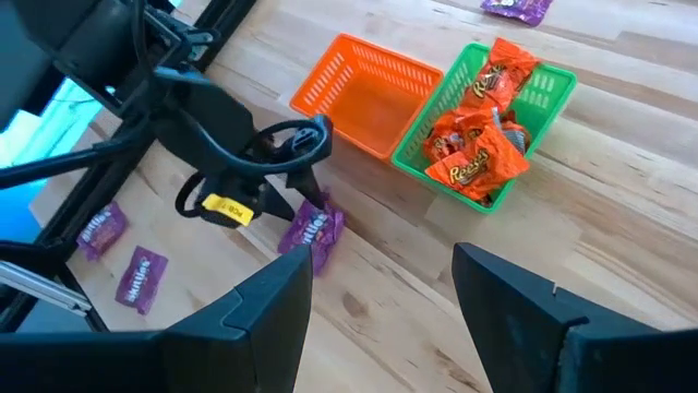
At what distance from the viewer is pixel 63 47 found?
26.0 cm

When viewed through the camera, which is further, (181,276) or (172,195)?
(172,195)

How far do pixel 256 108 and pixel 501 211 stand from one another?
36.9 centimetres

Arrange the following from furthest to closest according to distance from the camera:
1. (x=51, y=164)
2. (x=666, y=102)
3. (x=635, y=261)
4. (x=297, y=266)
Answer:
1. (x=51, y=164)
2. (x=666, y=102)
3. (x=635, y=261)
4. (x=297, y=266)

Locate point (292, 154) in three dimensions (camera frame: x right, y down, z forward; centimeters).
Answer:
(-6.4, -4.4, 35.3)

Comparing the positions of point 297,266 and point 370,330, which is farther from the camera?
point 370,330

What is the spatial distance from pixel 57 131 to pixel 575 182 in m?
0.897

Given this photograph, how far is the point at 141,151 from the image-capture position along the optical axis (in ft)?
1.908

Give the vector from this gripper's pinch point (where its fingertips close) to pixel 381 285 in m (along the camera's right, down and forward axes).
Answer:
(0.015, 0.075, 0.275)

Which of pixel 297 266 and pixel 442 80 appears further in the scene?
pixel 442 80

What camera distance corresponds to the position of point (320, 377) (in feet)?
1.239

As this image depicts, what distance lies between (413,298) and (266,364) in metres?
0.320

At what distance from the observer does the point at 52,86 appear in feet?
2.431

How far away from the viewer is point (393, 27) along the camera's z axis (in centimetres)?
48.0

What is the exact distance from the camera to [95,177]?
588 mm

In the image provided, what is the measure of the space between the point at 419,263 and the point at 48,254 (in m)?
0.584

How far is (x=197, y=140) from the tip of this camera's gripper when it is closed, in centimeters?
21.0

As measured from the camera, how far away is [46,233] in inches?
22.93

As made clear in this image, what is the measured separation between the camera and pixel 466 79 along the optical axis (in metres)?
0.382

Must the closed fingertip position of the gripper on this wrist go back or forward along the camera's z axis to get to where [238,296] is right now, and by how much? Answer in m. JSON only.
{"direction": "back", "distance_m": 0.038}

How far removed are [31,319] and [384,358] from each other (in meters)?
0.595

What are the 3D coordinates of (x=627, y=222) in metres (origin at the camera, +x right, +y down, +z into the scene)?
(0.247, 0.022, 0.321)

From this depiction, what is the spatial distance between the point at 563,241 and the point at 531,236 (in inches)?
1.09

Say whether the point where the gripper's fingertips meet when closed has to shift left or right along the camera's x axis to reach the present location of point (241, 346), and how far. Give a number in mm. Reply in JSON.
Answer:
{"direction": "left", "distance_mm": 29}

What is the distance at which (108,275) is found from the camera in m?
0.536

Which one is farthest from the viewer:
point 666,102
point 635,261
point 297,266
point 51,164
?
point 51,164

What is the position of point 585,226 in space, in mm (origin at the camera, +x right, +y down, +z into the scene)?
(214, 26, 332)
